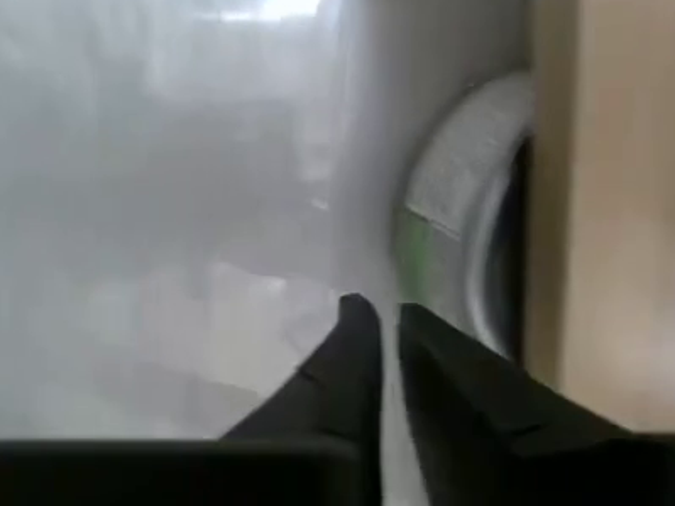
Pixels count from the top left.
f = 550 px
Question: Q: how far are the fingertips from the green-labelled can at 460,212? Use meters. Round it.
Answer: 0.03

